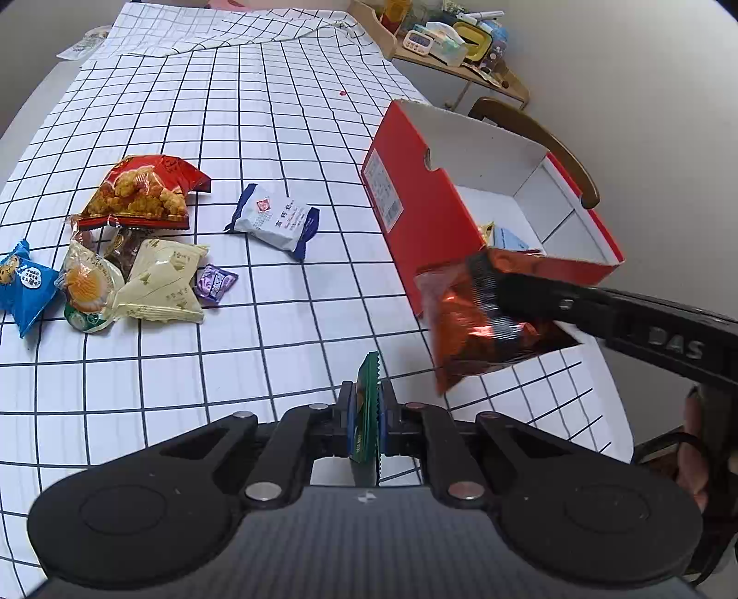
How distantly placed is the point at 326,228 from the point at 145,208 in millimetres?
175

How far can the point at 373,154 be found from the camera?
36.4 centimetres

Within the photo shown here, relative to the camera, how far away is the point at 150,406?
0.196 m

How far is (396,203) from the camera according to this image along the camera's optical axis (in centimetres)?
33.2

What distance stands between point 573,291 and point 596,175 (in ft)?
3.436

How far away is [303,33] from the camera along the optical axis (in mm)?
616

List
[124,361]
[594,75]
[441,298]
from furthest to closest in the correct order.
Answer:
[594,75], [124,361], [441,298]

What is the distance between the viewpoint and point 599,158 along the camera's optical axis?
2.678 feet

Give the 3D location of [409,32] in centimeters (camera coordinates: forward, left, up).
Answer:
(72.0, -12.0, 75.5)

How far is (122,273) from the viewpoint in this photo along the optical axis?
0.701 feet

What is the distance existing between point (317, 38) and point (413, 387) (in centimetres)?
80.5

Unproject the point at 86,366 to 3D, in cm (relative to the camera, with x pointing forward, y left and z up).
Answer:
(18.7, 20.2, -4.3)

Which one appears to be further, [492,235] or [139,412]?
[492,235]

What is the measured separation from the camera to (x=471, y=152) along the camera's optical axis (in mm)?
411

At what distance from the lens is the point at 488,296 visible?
0.163 m

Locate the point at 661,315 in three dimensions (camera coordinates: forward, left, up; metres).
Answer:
(0.085, -0.101, -0.003)

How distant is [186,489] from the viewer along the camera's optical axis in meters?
0.054

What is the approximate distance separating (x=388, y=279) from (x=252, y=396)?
0.168 metres

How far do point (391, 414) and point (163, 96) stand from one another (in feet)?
1.706

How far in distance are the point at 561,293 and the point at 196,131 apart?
16.52 inches

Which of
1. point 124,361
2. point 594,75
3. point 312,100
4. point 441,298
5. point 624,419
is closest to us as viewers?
point 441,298

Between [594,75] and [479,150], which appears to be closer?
[479,150]
